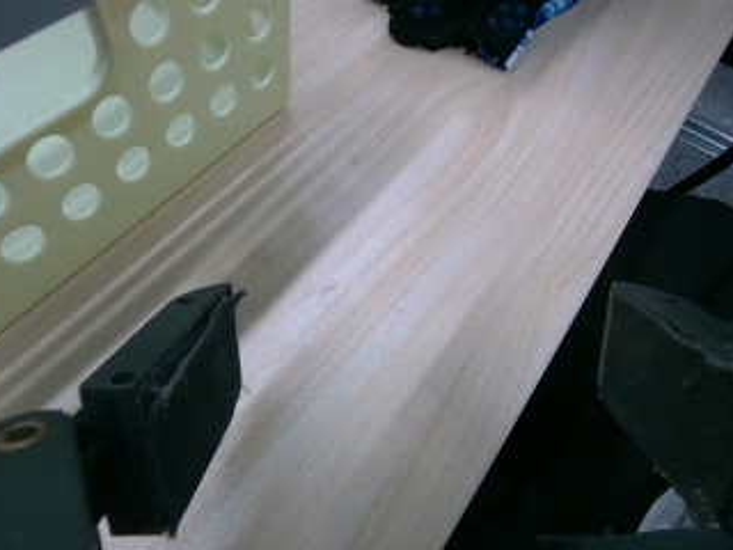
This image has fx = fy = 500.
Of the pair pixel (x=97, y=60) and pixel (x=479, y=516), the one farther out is pixel (x=479, y=516).
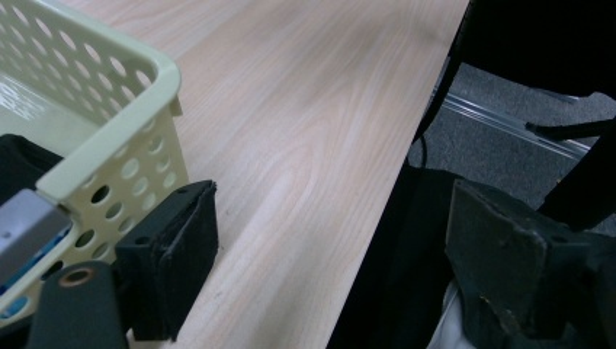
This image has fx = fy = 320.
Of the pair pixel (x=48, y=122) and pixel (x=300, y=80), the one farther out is pixel (x=300, y=80).
